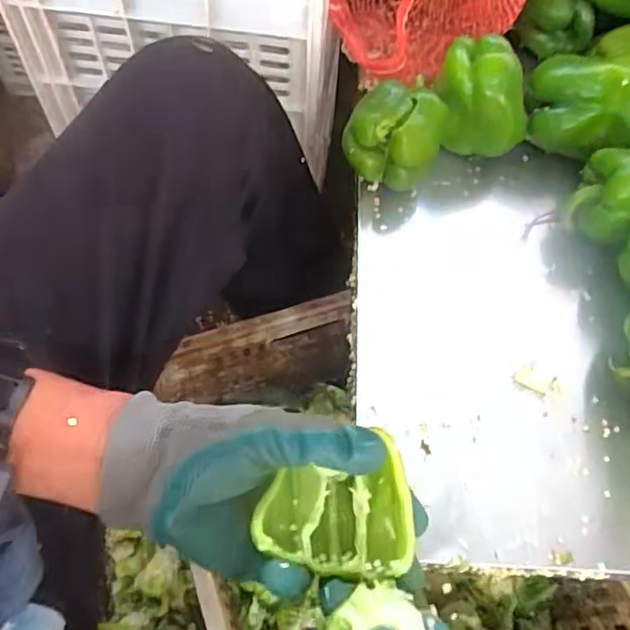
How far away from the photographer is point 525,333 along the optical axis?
0.488 m

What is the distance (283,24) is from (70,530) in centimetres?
43.3

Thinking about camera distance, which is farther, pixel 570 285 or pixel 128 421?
pixel 570 285

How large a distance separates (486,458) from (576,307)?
168mm

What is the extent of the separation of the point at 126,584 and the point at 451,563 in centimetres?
45.9

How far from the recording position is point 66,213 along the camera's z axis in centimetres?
40.5

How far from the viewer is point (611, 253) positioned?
0.528 meters

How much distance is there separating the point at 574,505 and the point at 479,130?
1.045ft

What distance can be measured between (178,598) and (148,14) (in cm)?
60.0

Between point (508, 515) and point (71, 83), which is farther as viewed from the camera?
point (71, 83)

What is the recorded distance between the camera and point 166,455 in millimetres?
318

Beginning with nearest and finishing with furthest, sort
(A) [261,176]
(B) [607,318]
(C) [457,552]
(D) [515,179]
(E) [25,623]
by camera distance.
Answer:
1. (E) [25,623]
2. (C) [457,552]
3. (A) [261,176]
4. (B) [607,318]
5. (D) [515,179]

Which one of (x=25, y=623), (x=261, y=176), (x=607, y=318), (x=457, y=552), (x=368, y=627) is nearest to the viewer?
(x=368, y=627)

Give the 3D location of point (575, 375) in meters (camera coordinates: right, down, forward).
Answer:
(0.206, 0.048, 0.469)

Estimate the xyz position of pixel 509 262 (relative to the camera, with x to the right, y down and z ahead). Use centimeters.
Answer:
(17.3, -4.6, 52.8)

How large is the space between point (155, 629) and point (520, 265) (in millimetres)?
545

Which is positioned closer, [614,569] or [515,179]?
[614,569]

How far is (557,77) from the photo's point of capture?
525 mm

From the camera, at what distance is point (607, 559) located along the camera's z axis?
15.67 inches

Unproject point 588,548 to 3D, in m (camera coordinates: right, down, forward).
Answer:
(0.185, 0.157, 0.401)

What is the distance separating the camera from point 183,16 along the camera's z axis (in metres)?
0.514

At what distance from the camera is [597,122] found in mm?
528

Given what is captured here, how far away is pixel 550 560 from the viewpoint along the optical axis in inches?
15.63
